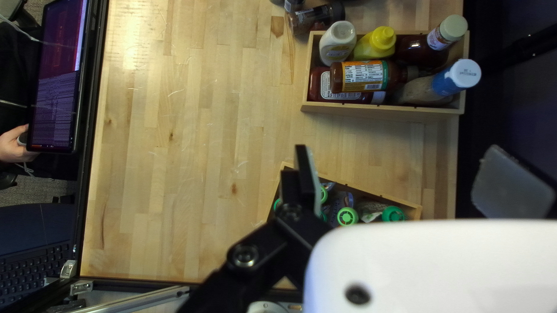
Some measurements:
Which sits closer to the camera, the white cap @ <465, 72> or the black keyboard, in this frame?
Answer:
The white cap.
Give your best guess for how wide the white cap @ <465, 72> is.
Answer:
4.3cm.
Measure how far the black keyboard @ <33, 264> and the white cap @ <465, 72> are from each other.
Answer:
105.7cm.
